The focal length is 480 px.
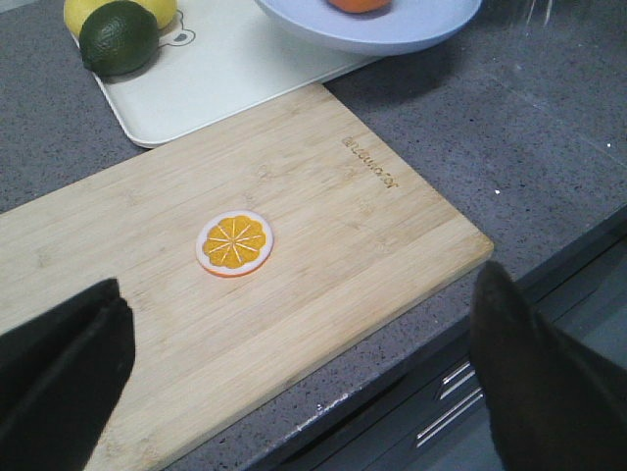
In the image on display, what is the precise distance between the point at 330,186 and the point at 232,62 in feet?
0.729

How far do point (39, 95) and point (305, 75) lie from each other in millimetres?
279

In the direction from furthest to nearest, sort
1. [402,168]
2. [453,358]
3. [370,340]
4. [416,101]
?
[416,101], [402,168], [453,358], [370,340]

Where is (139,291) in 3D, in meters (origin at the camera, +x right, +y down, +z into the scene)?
(-0.121, 0.054, 0.334)

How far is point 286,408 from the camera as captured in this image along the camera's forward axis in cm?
29.0

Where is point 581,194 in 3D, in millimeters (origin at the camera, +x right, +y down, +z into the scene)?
(208, -15, 378)

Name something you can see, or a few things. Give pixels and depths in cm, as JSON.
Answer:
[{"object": "orange slice", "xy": [236, 244], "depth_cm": 35.2}]

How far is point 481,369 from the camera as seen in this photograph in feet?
0.313

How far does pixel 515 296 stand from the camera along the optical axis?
3.47 inches

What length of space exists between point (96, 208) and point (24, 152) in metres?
0.130

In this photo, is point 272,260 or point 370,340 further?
point 272,260

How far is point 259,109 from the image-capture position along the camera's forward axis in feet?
1.492

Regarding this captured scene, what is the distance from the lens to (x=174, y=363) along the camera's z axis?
301mm

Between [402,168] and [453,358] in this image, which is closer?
[453,358]

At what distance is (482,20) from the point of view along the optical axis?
546 millimetres

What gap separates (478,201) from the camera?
382 millimetres

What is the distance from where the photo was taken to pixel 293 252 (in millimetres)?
350

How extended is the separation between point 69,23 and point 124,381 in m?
0.541
